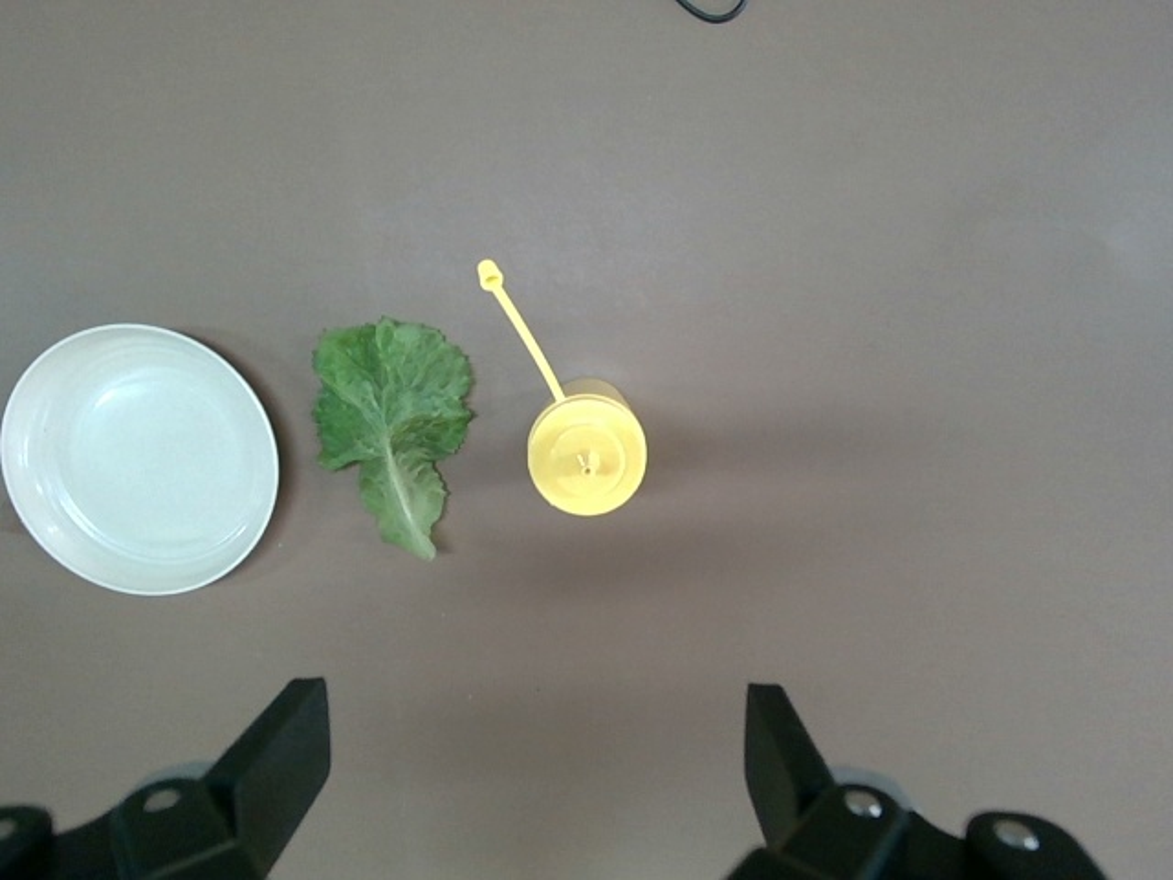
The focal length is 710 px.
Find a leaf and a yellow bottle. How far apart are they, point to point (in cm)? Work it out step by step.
Leaf: pixel (393, 413), depth ≈ 51.0 cm
Yellow bottle: pixel (589, 444), depth ≈ 36.0 cm
Offset across the image ≈ 14.3 cm
Depth offset = 51.0 - 36.0 = 15.0 cm
Distance = sqrt(offset across the image^2 + depth offset^2) = sqrt(14.3^2 + 15.0^2) = 20.7 cm
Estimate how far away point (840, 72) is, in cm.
49.7
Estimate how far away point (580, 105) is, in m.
0.499
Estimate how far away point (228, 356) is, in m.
0.524
